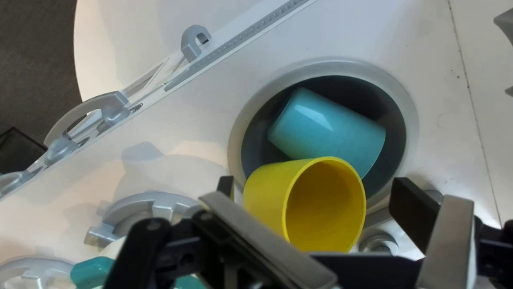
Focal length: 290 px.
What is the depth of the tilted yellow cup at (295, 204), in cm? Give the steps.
Real size ~ 9.8 cm
Edge pixels: (243, 204), (366, 204)
Apparent size = 366 - 243 = 123 px
Distance = focal length * real size / apparent size = 290 * 9.8 / 123 = 23.1 cm
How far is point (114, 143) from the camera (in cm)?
24.5
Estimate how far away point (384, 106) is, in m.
0.244
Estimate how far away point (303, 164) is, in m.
0.202
